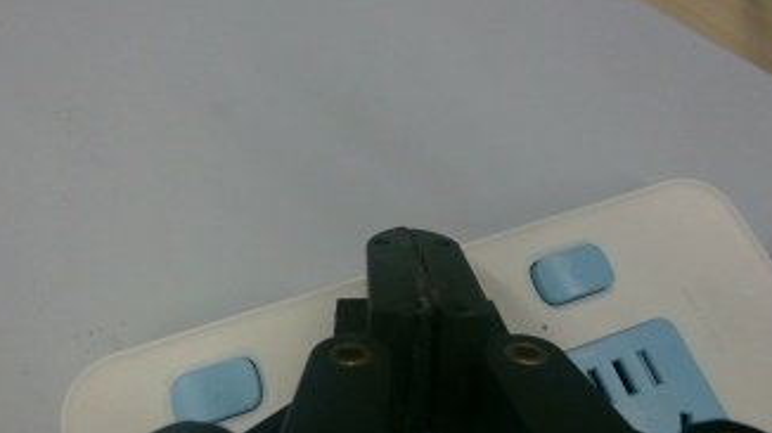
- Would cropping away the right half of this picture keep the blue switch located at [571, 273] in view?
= no
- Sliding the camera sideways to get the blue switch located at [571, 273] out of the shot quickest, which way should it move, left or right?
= left
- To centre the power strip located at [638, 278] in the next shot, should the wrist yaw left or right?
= right
